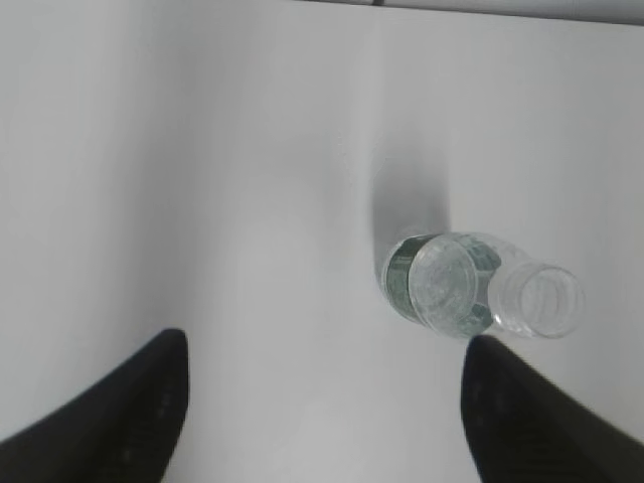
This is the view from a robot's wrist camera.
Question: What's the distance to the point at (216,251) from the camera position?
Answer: about 36.8 cm

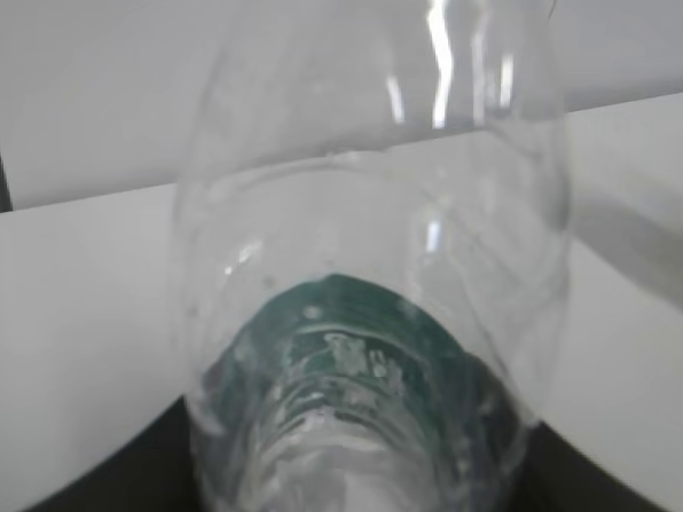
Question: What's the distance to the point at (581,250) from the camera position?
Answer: about 35.8 cm

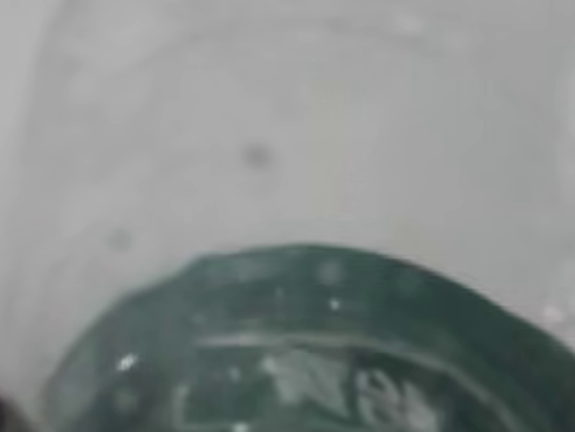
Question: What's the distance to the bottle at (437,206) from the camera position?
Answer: about 26.3 cm

